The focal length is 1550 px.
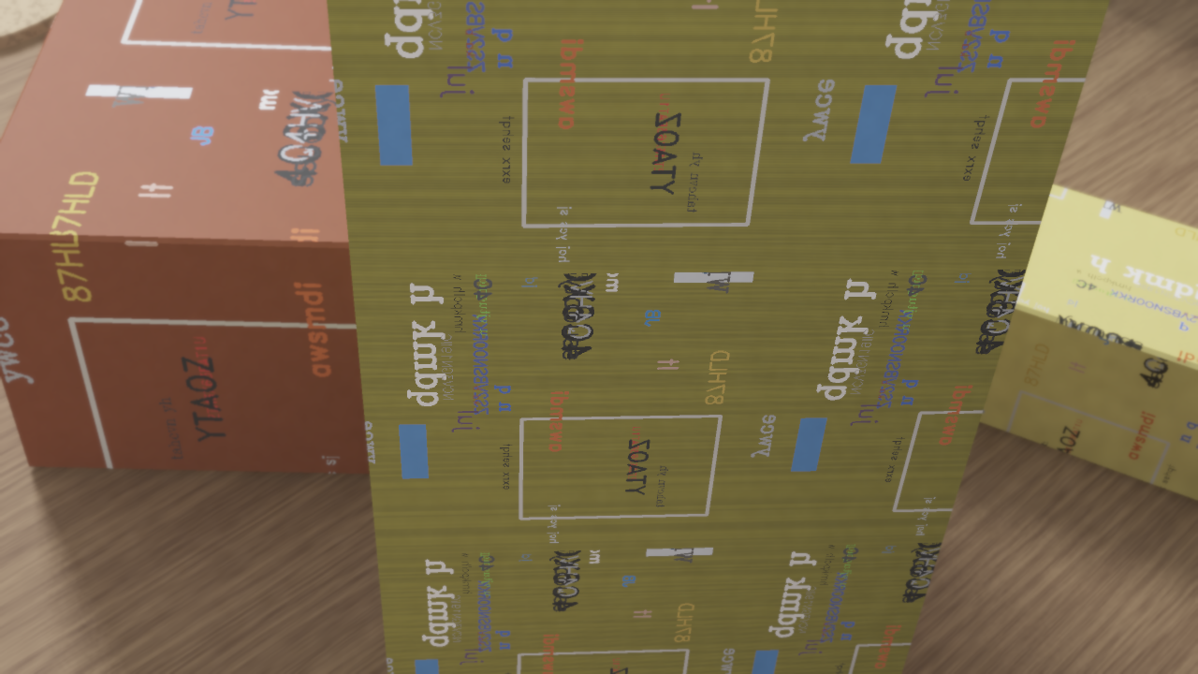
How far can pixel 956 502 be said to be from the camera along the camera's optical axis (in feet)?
1.076

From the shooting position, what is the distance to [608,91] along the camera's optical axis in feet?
0.567

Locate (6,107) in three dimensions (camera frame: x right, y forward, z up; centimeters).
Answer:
(-15.8, 41.4, 6.1)

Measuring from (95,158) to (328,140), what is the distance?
0.044 metres

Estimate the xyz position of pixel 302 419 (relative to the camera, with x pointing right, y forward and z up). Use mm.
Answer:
(-60, 314, -17)

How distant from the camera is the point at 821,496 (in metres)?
0.224

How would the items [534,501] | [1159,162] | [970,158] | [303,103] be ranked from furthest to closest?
[1159,162] > [303,103] > [534,501] > [970,158]

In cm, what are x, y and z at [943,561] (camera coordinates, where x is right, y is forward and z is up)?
(7.0, 31.6, -4.6)

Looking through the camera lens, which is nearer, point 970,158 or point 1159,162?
point 970,158

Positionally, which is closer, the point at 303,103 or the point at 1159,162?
the point at 303,103

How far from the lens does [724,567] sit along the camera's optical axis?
23.4 centimetres

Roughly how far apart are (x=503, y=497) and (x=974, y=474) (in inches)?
5.83

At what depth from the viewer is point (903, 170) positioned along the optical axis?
0.183 meters

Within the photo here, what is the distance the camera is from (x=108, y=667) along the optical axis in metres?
0.290

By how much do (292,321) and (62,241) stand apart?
4.4 centimetres

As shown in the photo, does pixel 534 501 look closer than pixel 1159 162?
Yes

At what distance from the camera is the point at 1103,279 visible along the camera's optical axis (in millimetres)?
327

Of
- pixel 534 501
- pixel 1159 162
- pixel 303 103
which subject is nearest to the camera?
pixel 534 501

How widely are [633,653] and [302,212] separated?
0.338 feet

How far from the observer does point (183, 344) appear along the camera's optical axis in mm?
299

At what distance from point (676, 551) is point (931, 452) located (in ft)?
0.133

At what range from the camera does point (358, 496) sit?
32.2cm
